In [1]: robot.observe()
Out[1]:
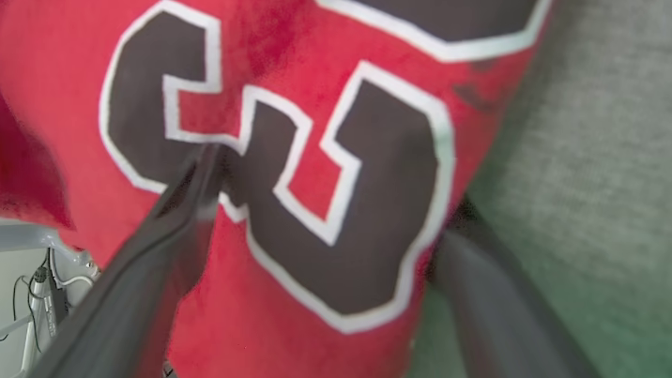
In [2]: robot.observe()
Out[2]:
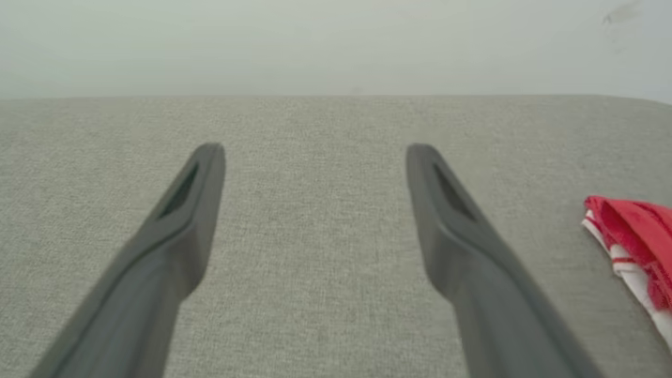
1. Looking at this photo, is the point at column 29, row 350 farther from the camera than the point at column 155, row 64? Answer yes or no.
no
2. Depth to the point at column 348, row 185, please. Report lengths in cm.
around 35.0 cm
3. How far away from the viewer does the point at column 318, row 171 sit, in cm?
around 36.5 cm
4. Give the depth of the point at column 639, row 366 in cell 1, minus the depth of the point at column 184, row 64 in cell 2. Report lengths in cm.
-61.0 cm
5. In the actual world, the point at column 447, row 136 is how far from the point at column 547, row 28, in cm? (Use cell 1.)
around 2.1 cm
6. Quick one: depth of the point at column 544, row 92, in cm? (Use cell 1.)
around 6.8 cm
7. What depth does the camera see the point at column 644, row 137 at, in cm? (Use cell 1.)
around 6.4 cm
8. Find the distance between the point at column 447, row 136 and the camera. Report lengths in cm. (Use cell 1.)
around 7.2 cm
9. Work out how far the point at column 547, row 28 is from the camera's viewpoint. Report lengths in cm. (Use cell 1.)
around 6.6 cm
